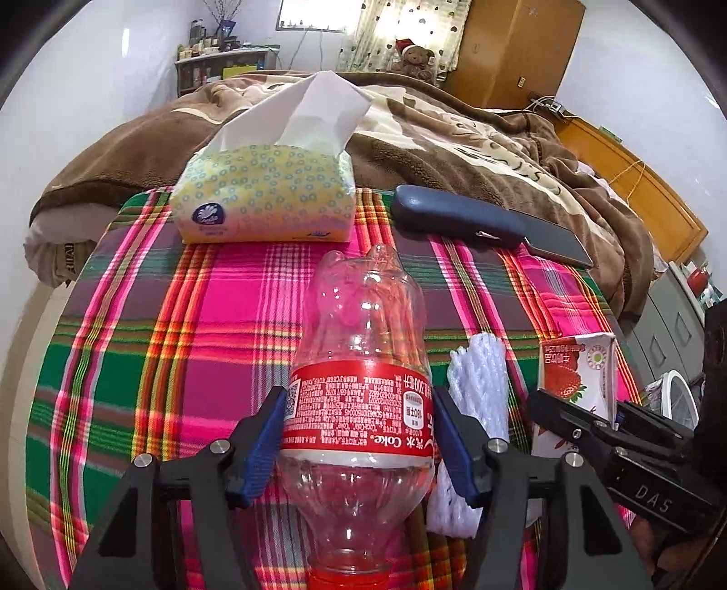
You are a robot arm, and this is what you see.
- From where this photo was taken, how far away is the spot at (312, 127)?
- 16.4 cm.
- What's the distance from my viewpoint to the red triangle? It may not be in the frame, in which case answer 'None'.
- None
- At which pixel can you see the Coke bottle, and how far away, in centimeters? It may not be in the frame, in which case answer 'None'.
- (359, 363), 9.7 cm
